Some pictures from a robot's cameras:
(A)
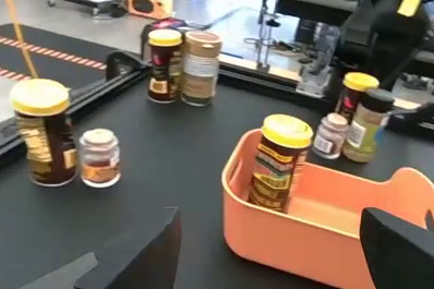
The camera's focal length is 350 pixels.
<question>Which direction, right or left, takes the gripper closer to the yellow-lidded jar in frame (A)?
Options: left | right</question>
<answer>right</answer>
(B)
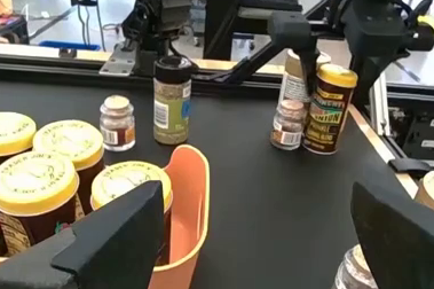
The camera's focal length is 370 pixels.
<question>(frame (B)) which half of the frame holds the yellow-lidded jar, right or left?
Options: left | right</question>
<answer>left</answer>
